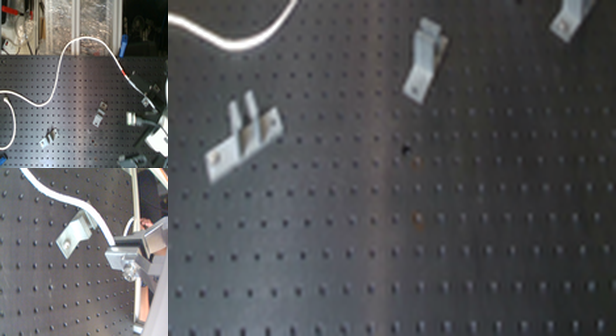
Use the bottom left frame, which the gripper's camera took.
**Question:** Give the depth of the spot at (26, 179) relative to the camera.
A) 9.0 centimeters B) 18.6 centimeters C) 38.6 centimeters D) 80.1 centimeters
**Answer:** B) 18.6 centimeters

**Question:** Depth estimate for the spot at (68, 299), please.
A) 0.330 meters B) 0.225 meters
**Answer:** B) 0.225 meters

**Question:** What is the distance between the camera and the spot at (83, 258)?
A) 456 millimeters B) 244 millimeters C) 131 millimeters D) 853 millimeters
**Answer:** B) 244 millimeters

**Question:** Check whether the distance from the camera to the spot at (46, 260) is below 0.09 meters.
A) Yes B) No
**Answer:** B) No

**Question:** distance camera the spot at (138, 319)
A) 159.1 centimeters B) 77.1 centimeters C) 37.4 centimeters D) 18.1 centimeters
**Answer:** C) 37.4 centimeters

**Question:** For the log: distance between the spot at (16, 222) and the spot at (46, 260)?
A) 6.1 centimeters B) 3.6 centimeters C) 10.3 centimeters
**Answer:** A) 6.1 centimeters

